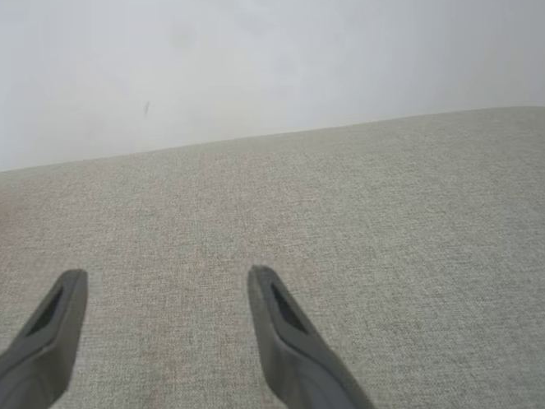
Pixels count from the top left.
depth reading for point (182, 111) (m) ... 0.534
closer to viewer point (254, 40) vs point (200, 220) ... point (200, 220)
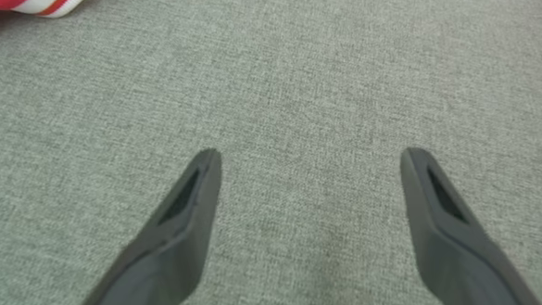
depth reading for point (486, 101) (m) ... 0.200
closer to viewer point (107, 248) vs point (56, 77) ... point (107, 248)
